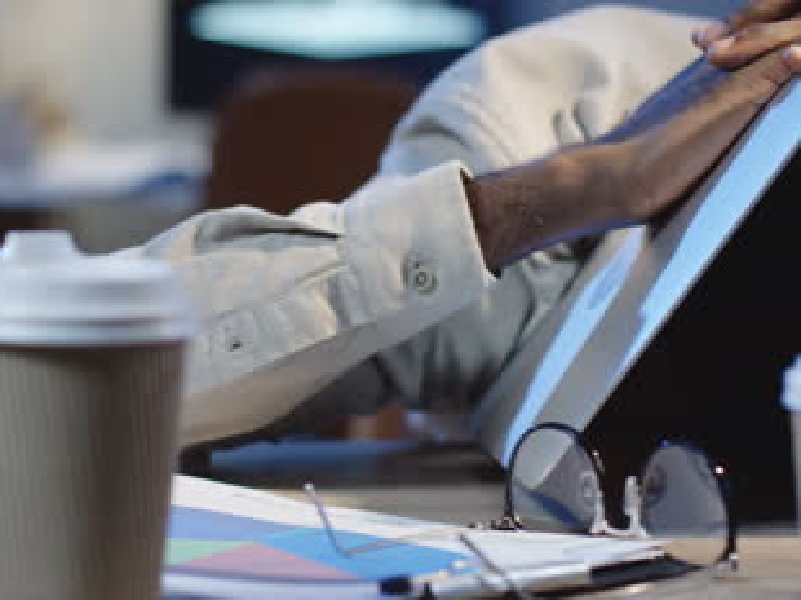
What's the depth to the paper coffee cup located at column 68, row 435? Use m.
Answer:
0.864 meters.
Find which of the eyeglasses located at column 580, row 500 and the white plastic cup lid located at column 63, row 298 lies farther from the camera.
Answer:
It's the eyeglasses.
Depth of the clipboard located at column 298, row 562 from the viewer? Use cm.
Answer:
Maybe 98.7 centimeters.
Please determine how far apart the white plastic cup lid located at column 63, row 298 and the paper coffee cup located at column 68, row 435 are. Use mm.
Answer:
44 millimeters
